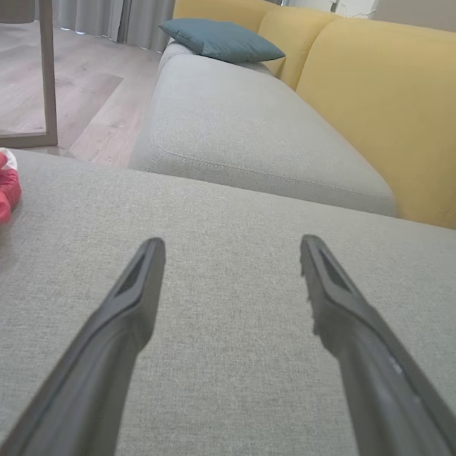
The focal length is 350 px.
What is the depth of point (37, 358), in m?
0.205
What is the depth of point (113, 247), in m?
0.302
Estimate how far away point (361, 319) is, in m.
0.074
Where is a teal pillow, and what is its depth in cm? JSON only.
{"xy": [222, 41], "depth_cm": 159.1}
